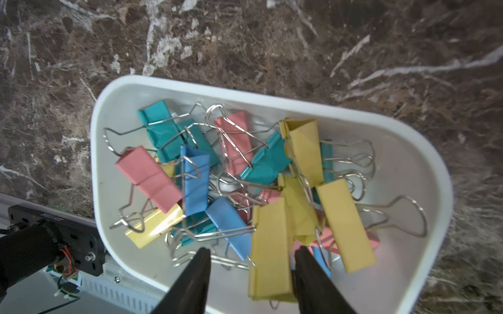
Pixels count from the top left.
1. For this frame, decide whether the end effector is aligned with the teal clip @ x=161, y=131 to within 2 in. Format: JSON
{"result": false}
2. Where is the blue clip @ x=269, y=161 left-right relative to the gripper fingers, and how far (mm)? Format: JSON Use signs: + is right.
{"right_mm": 17}
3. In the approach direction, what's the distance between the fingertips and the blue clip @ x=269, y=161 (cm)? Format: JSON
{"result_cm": 7}
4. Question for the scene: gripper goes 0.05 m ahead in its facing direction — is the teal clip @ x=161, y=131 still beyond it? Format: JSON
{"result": true}
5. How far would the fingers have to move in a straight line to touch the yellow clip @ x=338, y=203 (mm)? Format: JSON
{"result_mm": 59}
